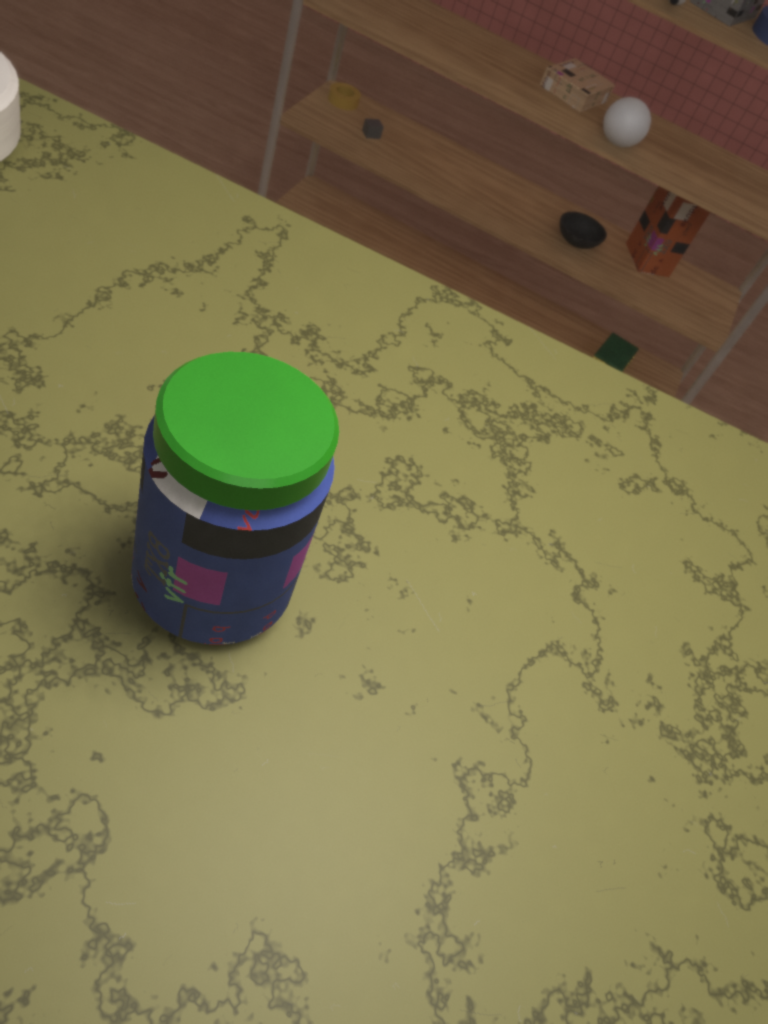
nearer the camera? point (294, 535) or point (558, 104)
point (294, 535)
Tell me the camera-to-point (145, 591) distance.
approximately 32.6 centimetres
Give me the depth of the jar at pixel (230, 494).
approximately 27.0 centimetres
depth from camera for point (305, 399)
approximately 29.3 centimetres
